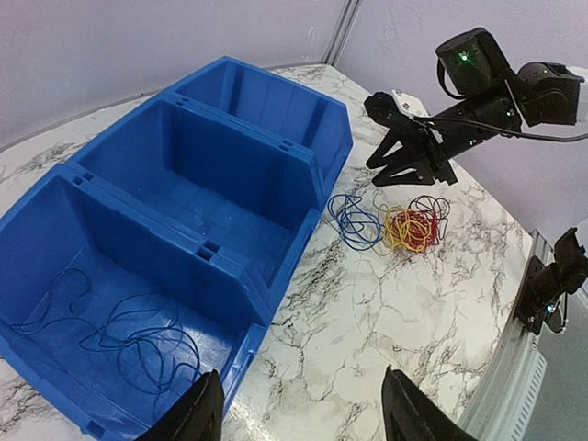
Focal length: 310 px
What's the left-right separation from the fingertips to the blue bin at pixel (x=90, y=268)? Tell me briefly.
Maybe 9.0 inches left.
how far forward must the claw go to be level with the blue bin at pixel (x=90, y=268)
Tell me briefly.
Around 6.9 inches forward.
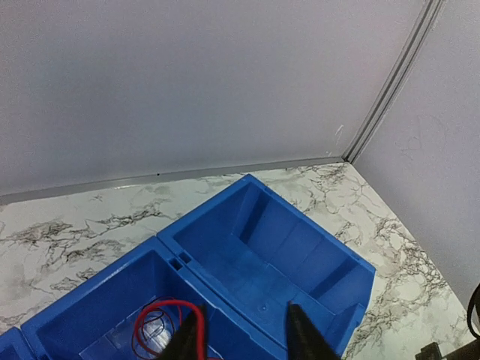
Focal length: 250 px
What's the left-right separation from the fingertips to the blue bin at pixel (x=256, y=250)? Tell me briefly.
Maybe 0.6 inches right.
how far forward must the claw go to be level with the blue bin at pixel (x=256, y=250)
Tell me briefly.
Around 9.2 inches forward.
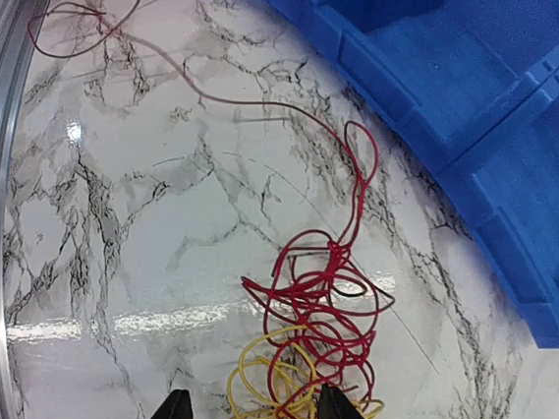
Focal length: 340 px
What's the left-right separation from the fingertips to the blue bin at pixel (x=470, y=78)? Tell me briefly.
Maybe 8.3 inches right.
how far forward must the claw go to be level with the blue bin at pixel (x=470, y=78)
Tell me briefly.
Around 9.2 inches forward.
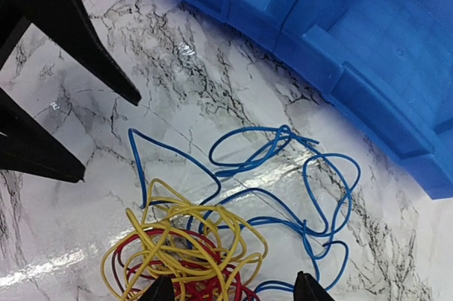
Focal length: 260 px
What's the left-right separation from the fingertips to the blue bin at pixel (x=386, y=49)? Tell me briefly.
Maybe 5.4 inches right.
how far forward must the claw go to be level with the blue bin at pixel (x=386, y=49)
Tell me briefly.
Around 5.9 inches forward.
